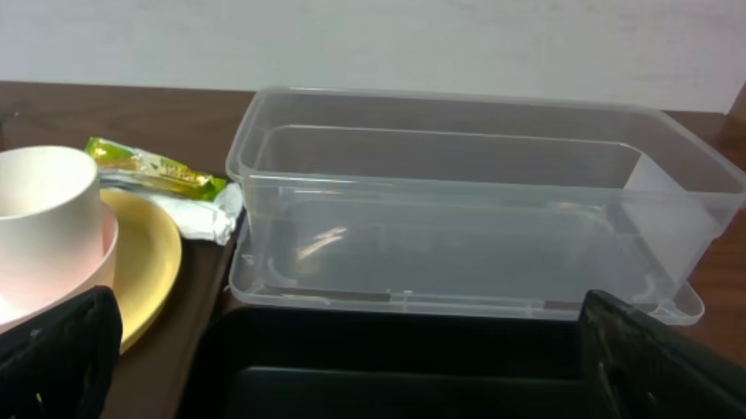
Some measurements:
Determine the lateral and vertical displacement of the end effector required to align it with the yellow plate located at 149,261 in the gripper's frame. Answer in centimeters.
13.3 centimeters to the left / 12.1 centimeters down

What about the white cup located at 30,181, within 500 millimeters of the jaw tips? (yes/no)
yes

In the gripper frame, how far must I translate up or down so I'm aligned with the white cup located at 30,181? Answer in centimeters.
5.7 centimeters down

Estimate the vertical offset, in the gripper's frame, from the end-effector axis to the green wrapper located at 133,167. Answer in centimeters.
9.6 centimeters down

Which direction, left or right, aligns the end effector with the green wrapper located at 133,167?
left

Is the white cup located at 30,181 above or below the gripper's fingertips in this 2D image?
above

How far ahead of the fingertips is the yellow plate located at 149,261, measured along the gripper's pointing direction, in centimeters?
about 18.4 centimeters

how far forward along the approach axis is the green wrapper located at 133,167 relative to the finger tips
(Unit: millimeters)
about 280 millimeters

